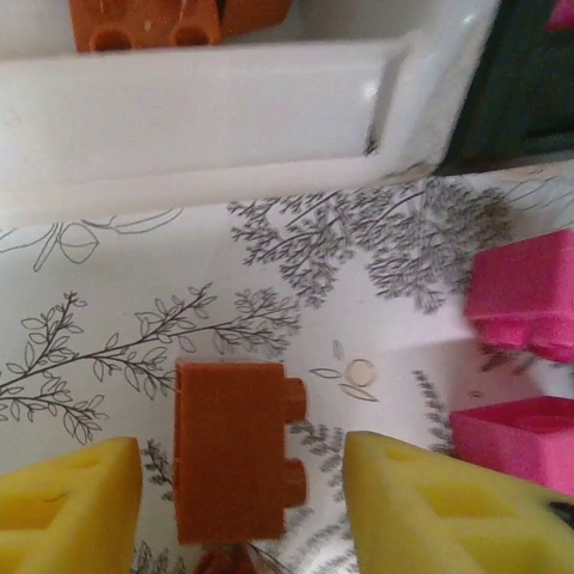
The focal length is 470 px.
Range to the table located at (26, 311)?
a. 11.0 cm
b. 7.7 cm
a

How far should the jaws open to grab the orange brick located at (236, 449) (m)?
0.020 m

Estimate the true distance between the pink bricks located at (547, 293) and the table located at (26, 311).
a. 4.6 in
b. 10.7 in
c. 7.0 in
a

